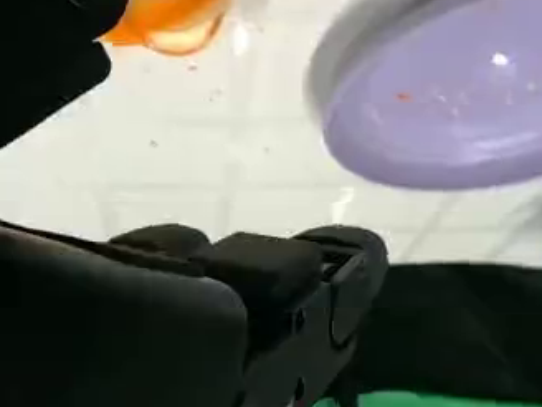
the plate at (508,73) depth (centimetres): 35.5
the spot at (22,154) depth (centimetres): 39.7
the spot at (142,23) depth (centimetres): 25.5
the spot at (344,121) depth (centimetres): 36.3
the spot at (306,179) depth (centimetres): 45.6
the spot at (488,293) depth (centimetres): 90.9
